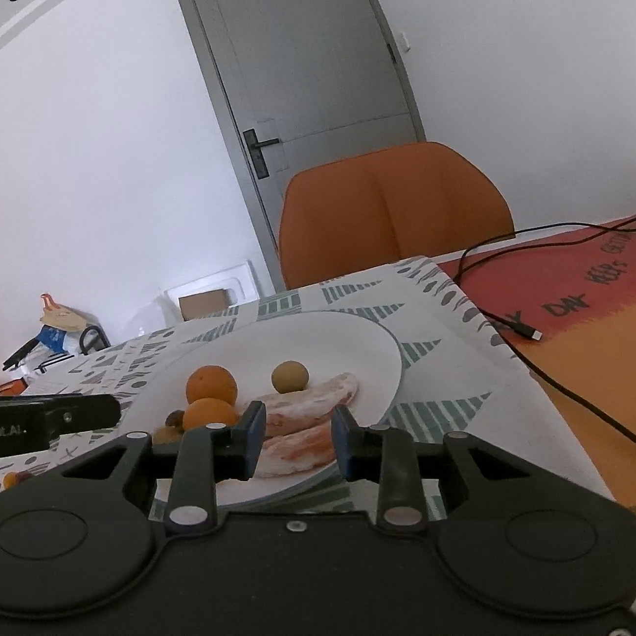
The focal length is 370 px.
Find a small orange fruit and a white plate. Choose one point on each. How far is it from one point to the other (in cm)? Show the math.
Small orange fruit: pixel (216, 383), depth ≈ 26.6 cm
White plate: pixel (333, 343), depth ≈ 28.7 cm
Offset across the image ≈ 9.3 cm
Depth offset = 28.7 − 26.6 = 2.1 cm
Straight-line distance = √(offset across the image² + depth offset²) = √(9.3² + 2.1²) = 9.5 cm
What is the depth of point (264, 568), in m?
0.045
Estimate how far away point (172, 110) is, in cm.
141.1
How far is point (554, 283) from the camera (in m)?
0.314
